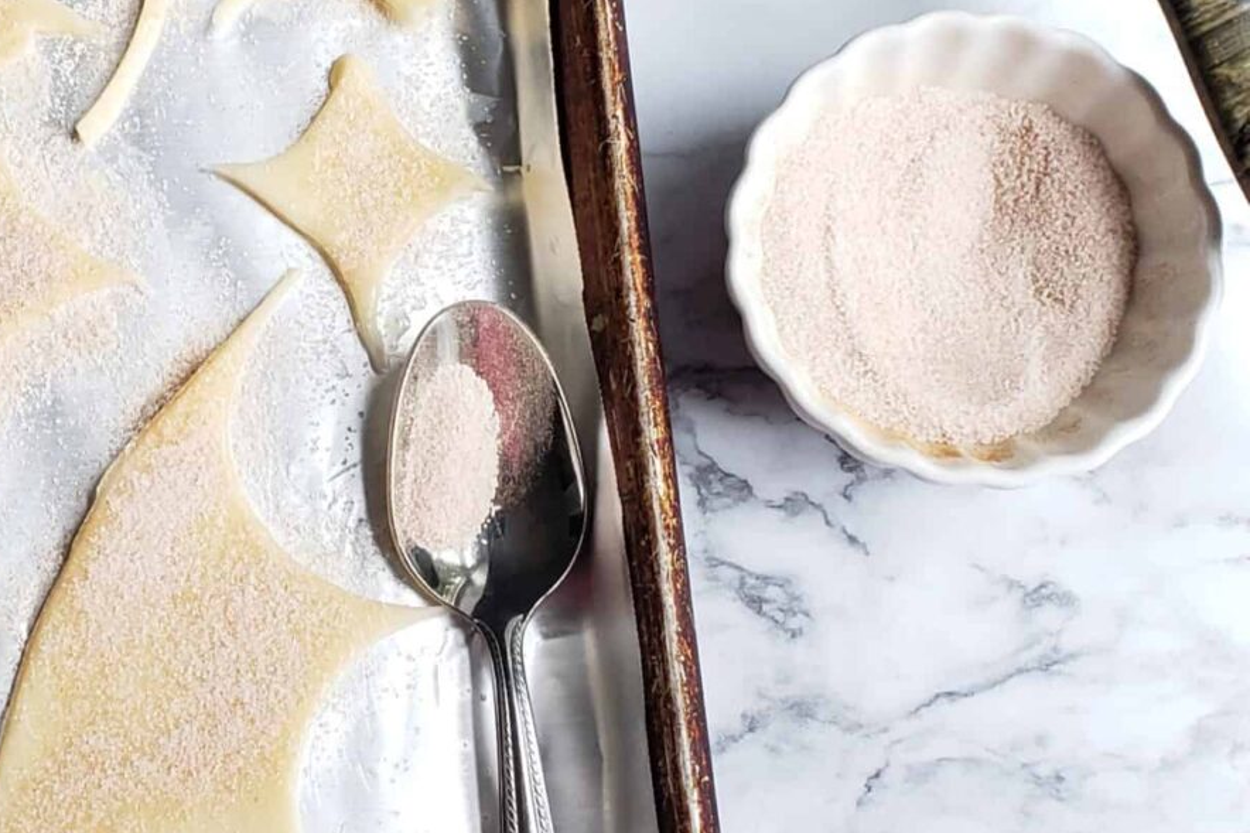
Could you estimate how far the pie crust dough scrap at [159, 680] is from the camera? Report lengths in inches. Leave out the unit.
17.1

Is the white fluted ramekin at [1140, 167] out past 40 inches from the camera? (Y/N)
N

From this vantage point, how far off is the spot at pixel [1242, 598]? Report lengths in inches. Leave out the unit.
18.7

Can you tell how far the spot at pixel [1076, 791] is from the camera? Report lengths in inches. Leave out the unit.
18.6

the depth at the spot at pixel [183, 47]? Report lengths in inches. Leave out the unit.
17.8

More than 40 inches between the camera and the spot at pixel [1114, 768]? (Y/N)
N

